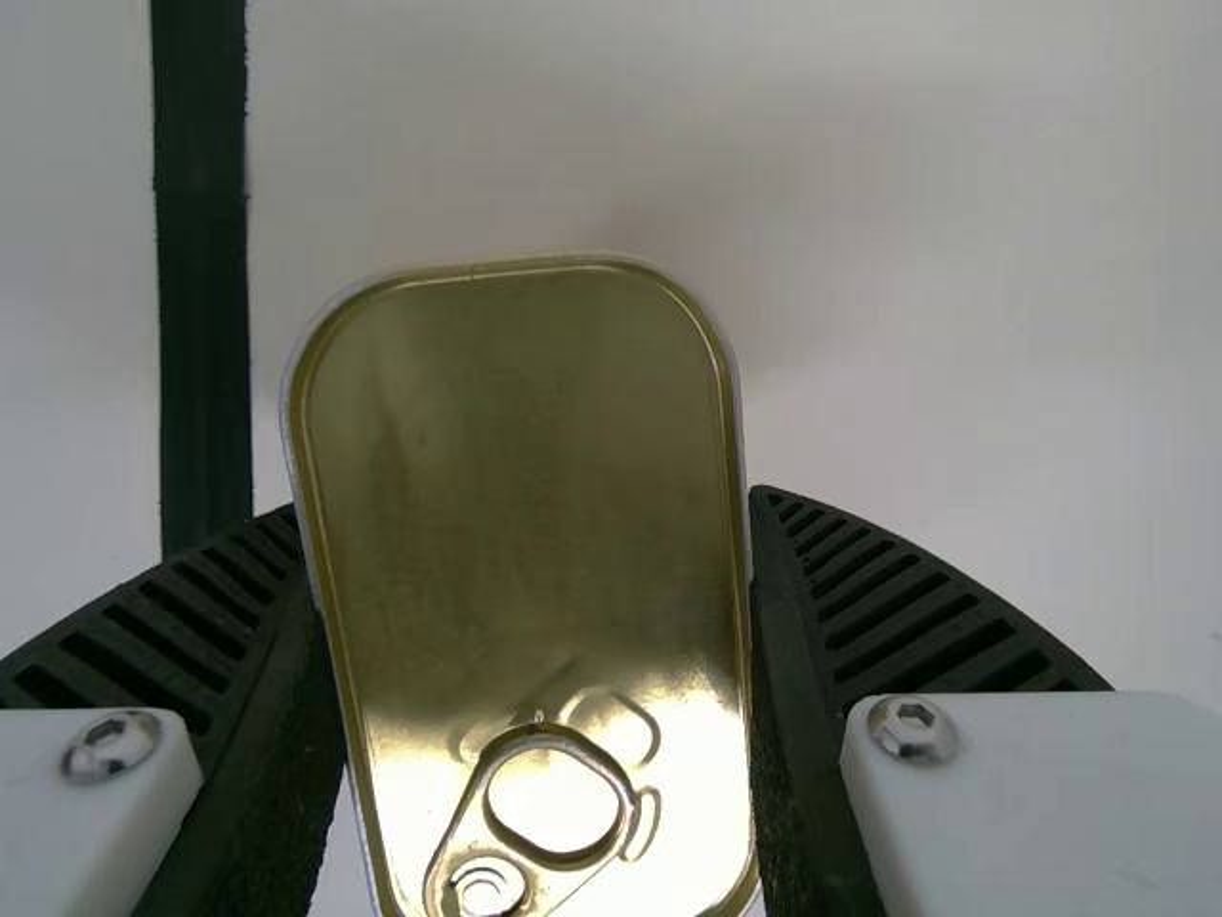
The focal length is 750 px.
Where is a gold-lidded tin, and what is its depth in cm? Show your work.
Pixel: (510, 430)
Opposite edges: (320, 607), (745, 578)
Apparent span = √((745 - 320)² + (607 - 578)²) = 426 px
Physical span ≈ 5.2 cm
Distance from the camera = focal length × physical span / apparent span = 750 × 5.2 / 426 = 9.2 cm
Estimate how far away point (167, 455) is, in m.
0.165
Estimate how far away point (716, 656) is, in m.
0.095
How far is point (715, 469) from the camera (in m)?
0.093
